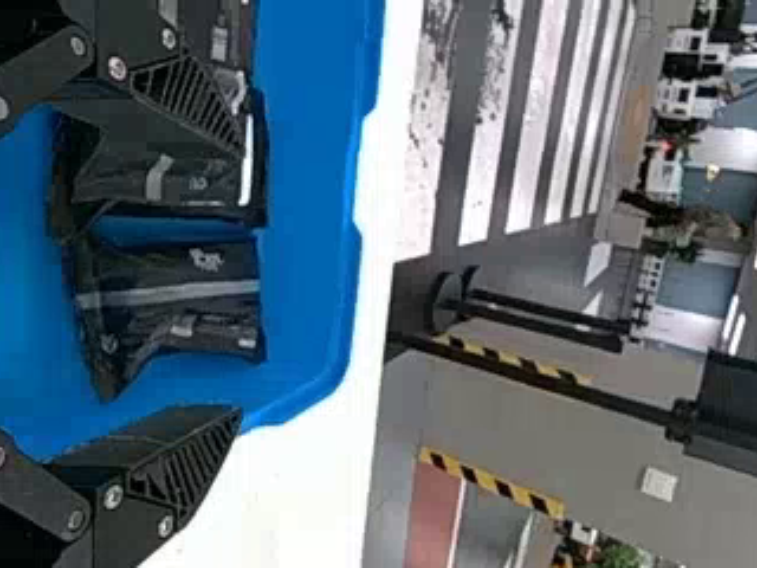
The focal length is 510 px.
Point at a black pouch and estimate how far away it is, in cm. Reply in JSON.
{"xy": [169, 297], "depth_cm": 27.8}
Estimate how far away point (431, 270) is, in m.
2.476
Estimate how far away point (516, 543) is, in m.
6.184
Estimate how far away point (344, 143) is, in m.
0.340
